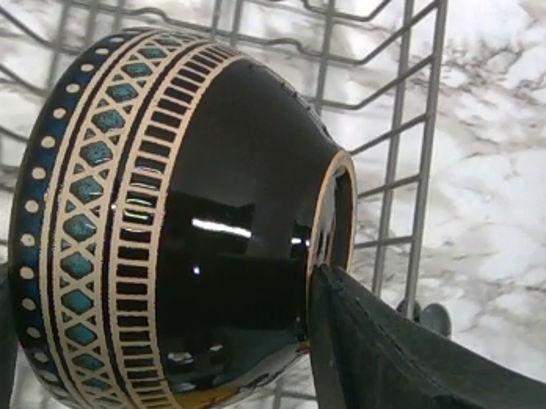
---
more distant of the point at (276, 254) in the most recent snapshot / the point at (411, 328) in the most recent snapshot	the point at (276, 254) in the most recent snapshot
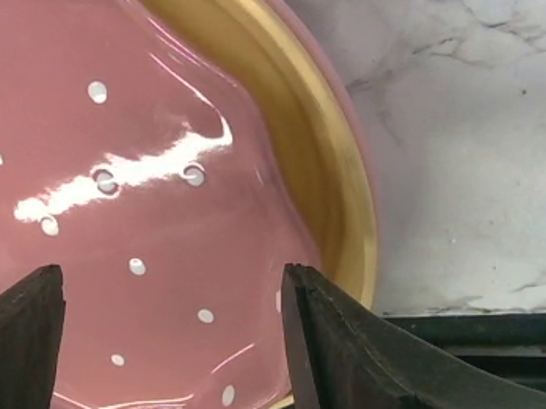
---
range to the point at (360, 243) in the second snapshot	168 mm
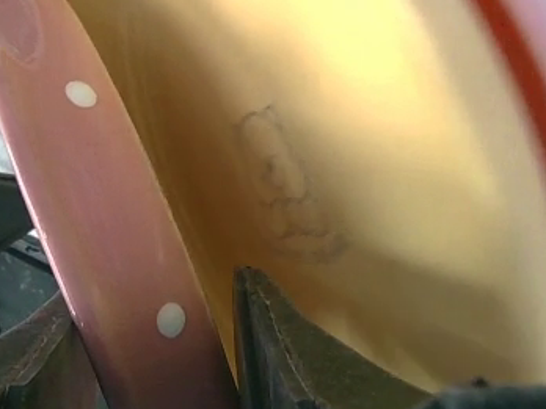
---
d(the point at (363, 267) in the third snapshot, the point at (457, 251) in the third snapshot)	33 mm
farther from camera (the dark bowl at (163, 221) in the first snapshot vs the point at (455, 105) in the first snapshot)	the point at (455, 105) in the first snapshot
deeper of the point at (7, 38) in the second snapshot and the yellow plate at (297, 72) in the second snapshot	the point at (7, 38) in the second snapshot
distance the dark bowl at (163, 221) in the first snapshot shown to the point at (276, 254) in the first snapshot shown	26 mm
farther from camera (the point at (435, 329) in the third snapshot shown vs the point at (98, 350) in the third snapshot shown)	the point at (435, 329) in the third snapshot shown
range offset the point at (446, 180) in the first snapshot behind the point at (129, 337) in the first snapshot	288 mm
